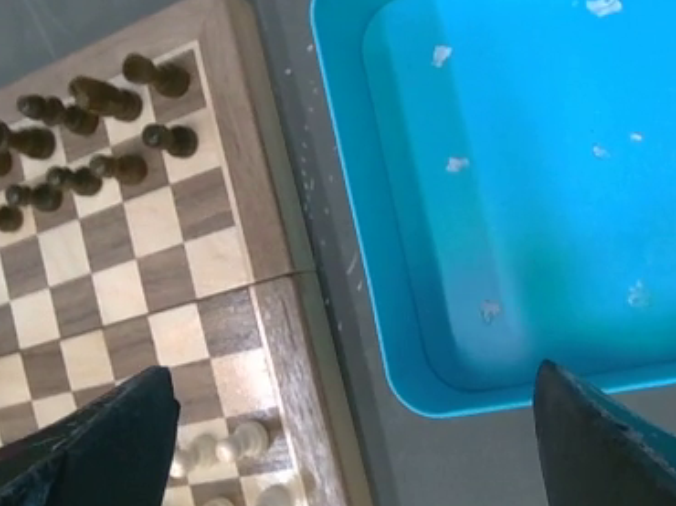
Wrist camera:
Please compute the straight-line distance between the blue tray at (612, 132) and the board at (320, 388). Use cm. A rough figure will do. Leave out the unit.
17
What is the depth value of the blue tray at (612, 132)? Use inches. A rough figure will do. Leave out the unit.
12
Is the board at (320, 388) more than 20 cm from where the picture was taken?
yep
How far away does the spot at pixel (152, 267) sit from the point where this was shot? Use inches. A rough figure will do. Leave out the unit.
14
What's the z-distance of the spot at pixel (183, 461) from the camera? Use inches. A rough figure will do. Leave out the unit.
13
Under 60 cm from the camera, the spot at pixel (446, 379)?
yep
